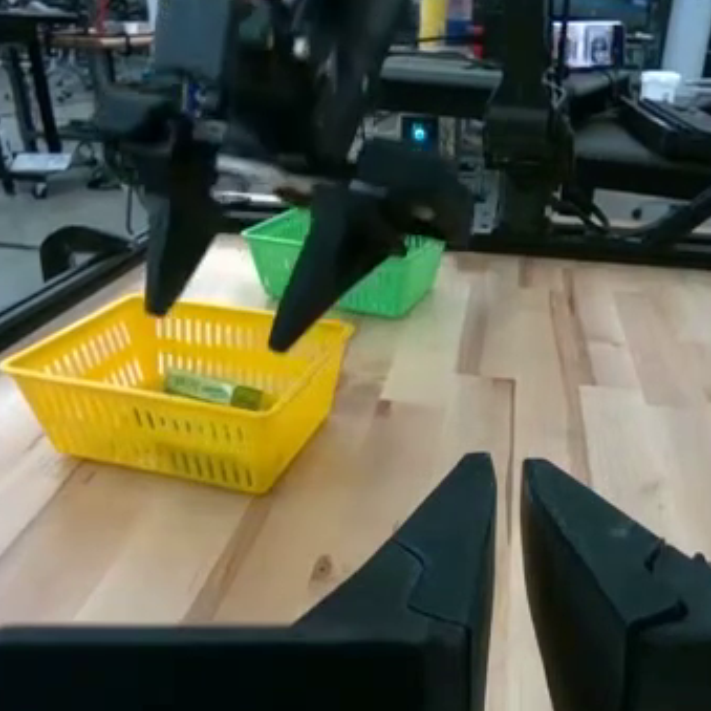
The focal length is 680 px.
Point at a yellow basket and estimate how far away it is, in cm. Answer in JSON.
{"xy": [177, 445], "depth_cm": 34.8}
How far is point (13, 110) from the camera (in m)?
3.268
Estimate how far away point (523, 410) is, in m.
0.449
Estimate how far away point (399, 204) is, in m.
0.305
